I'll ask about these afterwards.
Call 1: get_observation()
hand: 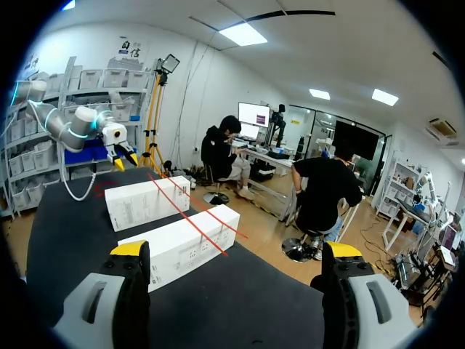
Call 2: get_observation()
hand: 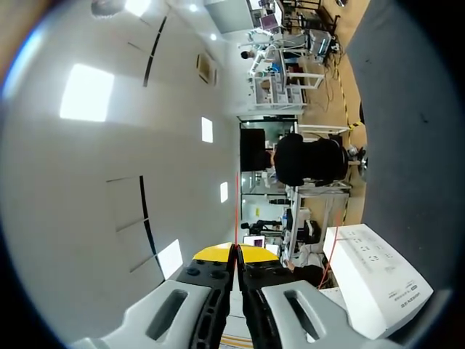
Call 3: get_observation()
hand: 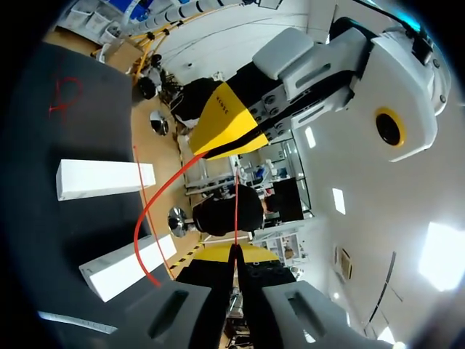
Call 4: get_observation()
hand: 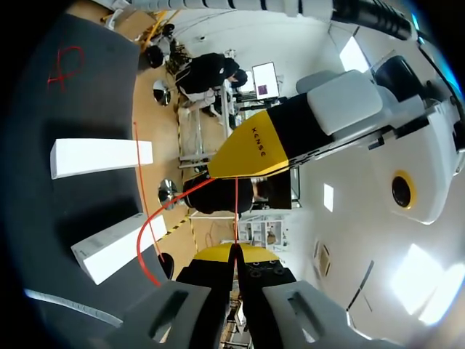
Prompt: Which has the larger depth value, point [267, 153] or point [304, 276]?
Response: Point [304, 276]

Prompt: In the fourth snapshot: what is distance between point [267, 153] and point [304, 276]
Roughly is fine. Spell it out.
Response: Six hundred eighteen centimetres

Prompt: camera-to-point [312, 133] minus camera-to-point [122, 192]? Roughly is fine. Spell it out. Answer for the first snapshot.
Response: Four hundred seventy-nine centimetres

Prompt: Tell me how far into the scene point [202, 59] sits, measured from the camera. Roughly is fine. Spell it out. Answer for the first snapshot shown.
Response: Two hundred twenty-five centimetres

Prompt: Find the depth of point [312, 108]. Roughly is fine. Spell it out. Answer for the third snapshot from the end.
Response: Three hundred four centimetres

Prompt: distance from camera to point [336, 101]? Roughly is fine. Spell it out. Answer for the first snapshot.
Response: Three hundred fifty-nine centimetres

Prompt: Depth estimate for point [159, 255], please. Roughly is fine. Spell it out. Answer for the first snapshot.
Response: Twenty-one centimetres

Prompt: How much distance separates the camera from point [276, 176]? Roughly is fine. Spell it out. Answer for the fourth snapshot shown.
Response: Two hundred eleven centimetres

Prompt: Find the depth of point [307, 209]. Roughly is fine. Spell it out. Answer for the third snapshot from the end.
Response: Three hundred seventy-three centimetres

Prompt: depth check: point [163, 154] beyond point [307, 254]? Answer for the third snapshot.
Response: No

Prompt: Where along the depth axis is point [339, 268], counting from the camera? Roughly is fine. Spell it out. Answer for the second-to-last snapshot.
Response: Three hundred one centimetres

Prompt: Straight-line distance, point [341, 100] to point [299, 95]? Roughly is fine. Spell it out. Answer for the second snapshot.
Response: Two hundred forty-four centimetres

